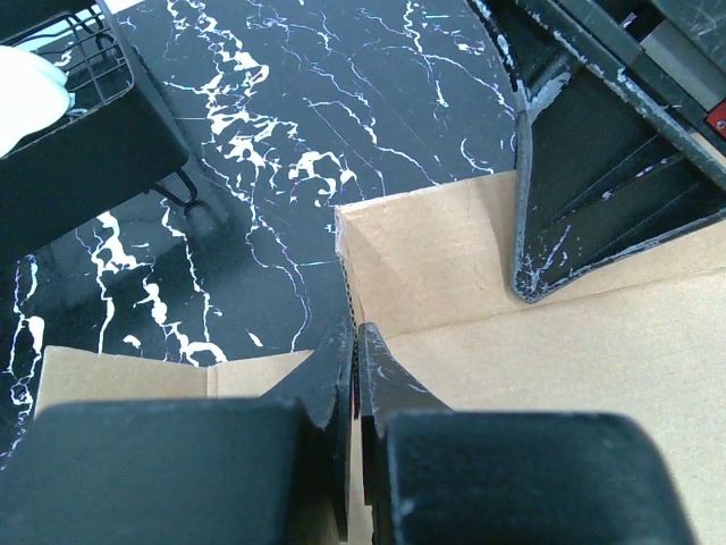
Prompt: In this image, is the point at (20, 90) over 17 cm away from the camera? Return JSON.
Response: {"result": true}

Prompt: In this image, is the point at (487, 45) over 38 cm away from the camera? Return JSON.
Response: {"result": false}

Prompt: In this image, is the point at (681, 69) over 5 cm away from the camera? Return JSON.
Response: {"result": true}

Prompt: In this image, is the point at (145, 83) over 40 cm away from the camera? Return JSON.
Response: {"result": false}

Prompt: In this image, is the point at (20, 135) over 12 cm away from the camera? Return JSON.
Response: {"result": true}

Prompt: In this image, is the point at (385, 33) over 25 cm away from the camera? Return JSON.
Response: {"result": true}

